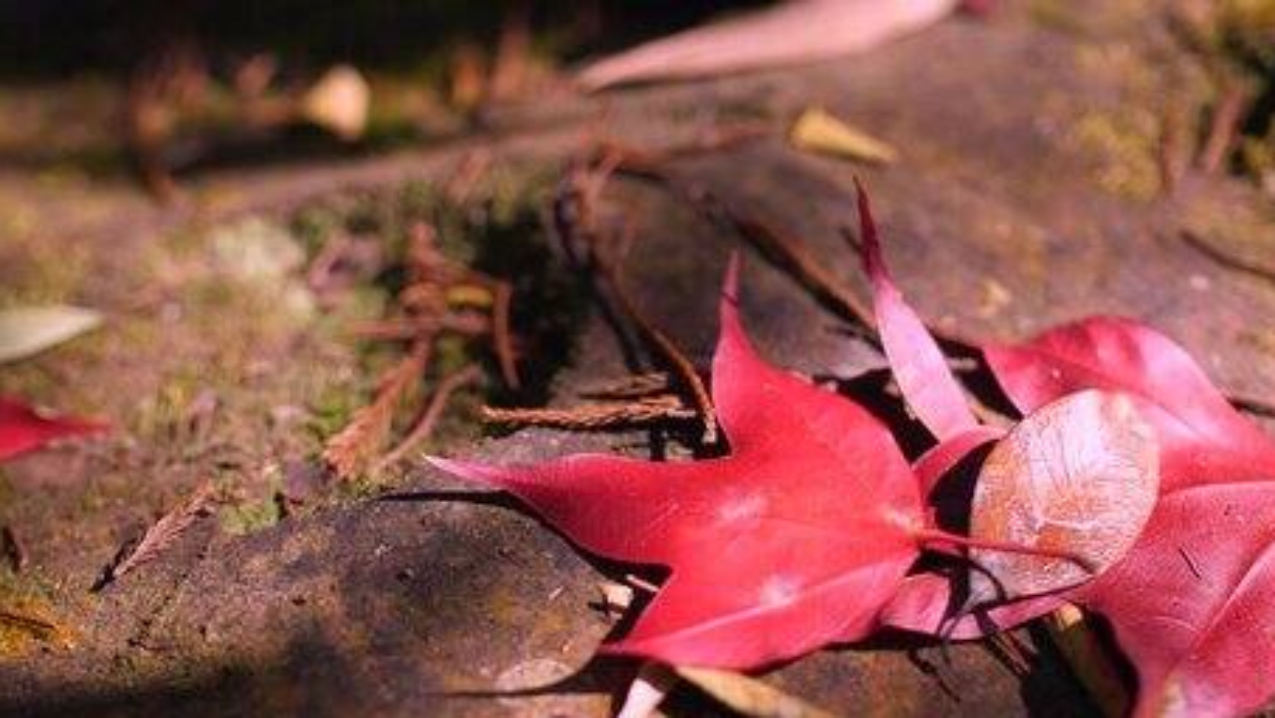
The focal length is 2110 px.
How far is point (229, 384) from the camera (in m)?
0.383
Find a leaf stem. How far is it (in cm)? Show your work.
Location: (1003, 547)
Endpoints: (918, 533), (1096, 567)
Size in pixels = √((1096 - 918)² + (567 - 533)²) = 181 px
True size ≈ 2.5 cm
Depth = focal length · true size / size in pixels = 2110 · 2.5 / 181 = 29.1 cm
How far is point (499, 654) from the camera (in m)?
0.305
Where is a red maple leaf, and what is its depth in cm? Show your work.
Location: (747, 516)
Endpoints: (448, 471), (921, 516)
Size in pixels = √((921 - 448)² + (516 - 471)²) = 475 px
True size ≈ 6.8 cm
Depth = focal length · true size / size in pixels = 2110 · 6.8 / 475 = 30.2 cm
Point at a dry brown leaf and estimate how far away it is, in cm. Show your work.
Location: (1068, 491)
Endpoints: (994, 575), (1135, 406)
Size in pixels = √((1135 - 994)² + (575 - 406)²) = 220 px
True size ≈ 3.1 cm
Depth = focal length · true size / size in pixels = 2110 · 3.1 / 220 = 29.7 cm
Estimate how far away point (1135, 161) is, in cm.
41.5
